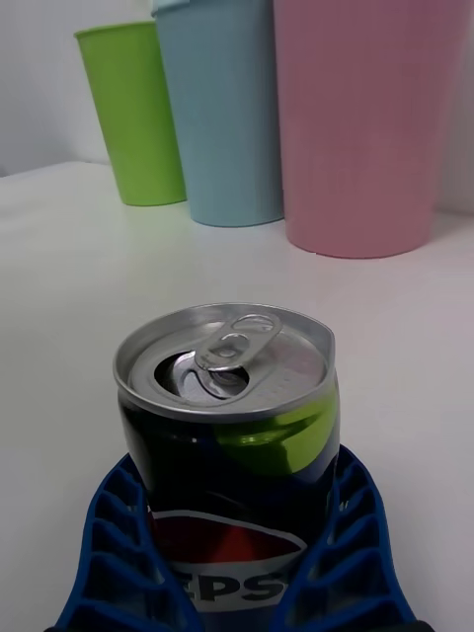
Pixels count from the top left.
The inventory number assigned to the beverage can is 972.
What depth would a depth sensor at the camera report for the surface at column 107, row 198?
Around 25.4 in

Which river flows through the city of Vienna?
The Danube

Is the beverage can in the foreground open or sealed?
The beverage can is open.

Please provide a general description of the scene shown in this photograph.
A beverage can with a dark, partly green label stands between the blue fingers of a gripper on a white surface. Behind it are three bins in green, light blue and pink, arranged in front of a pale wall.

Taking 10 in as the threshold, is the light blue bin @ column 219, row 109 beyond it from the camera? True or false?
True

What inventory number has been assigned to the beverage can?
The inventory number assigned to the beverage can is 972.

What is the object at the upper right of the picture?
A pink bin

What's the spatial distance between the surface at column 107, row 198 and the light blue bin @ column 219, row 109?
Around 12.4 in

